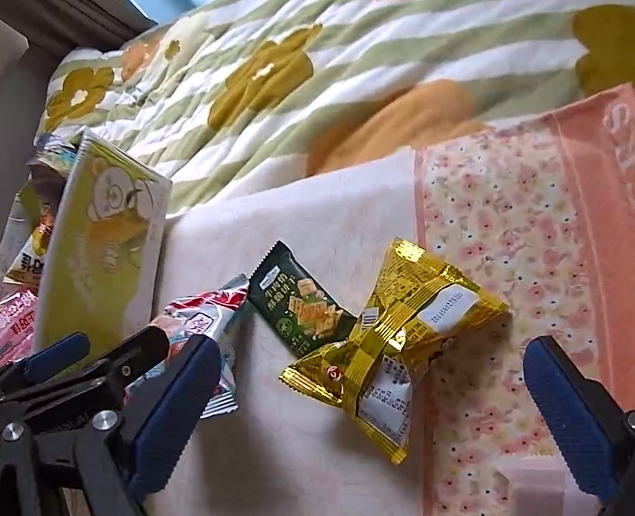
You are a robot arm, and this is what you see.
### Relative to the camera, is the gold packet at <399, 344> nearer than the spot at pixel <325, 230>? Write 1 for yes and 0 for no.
1

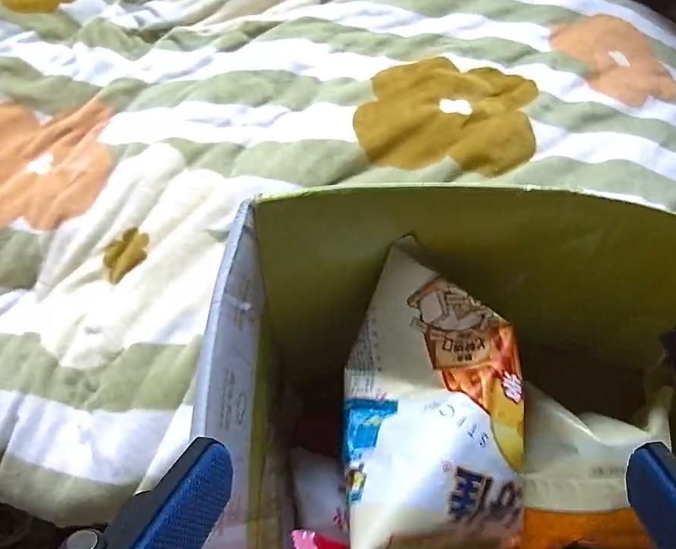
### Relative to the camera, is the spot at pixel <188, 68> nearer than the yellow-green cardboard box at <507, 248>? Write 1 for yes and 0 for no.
0

